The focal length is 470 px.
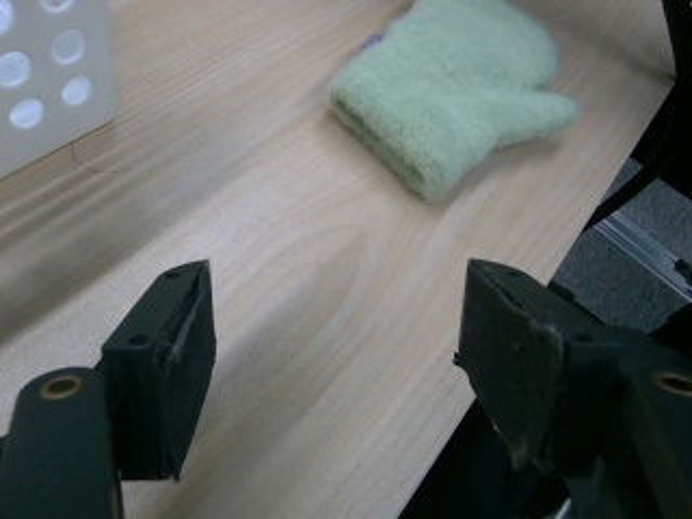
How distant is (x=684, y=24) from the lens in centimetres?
26.6

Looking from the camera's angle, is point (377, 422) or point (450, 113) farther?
point (450, 113)

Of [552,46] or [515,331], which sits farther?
[552,46]

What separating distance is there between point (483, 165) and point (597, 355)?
0.141m

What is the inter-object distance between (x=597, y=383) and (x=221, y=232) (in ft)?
0.362

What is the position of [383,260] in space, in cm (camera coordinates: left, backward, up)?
(-1.2, -16.1, 0.0)

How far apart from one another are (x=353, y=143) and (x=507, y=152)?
0.231 feet

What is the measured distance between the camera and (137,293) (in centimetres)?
12.9

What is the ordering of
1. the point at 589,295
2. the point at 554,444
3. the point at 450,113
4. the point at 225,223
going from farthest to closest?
the point at 589,295
the point at 450,113
the point at 225,223
the point at 554,444

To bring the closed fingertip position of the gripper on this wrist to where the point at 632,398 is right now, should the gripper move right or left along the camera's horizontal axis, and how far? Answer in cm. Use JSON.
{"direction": "right", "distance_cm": 3.8}

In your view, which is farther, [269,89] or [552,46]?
[552,46]

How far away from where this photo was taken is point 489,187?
0.194m

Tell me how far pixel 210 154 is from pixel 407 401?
0.103 m

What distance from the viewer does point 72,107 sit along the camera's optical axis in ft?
0.422

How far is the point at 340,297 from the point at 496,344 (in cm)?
6.9

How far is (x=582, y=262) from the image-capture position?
1158mm

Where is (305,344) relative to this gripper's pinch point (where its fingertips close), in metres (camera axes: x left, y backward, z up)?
(0.011, -0.025, -0.018)

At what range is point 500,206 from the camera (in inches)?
7.51

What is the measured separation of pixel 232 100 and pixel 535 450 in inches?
5.89

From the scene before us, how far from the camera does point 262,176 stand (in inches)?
6.33

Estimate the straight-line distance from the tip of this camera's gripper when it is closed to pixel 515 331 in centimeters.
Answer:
4.4

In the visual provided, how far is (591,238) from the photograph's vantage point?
120.4 cm

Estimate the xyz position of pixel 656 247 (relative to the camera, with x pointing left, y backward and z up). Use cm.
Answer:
(-78.5, -126.5, 3.1)

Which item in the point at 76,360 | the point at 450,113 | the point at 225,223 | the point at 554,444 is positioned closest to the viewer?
the point at 554,444

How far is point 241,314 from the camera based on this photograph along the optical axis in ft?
0.448

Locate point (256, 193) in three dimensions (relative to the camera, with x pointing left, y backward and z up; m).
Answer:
(0.031, -0.157, 0.022)

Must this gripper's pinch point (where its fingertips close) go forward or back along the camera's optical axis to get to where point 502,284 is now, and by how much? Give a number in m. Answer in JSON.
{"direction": "back", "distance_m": 0.025}
